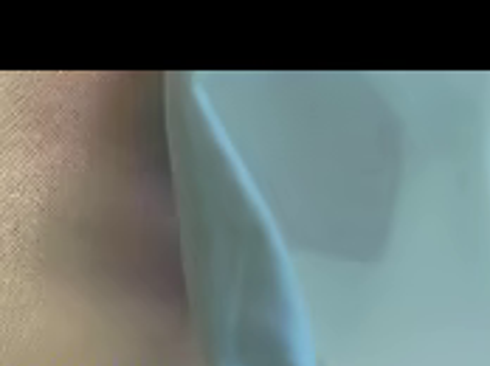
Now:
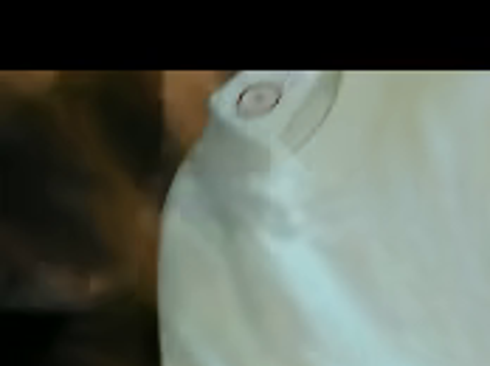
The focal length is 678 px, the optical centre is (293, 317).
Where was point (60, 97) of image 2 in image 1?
out of view
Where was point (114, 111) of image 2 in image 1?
out of view
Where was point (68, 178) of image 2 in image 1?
out of view
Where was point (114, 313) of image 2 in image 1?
out of view
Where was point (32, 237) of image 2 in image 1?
out of view
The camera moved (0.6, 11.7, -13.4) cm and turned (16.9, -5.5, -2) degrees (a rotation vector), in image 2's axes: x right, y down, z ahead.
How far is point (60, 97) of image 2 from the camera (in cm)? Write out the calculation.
Match in image 1: out of view, so can't triangulate
Depth by eye: about 26.3 cm
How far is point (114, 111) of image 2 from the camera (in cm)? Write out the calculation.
Match in image 1: out of view, so can't triangulate
Depth by eye: about 27.5 cm
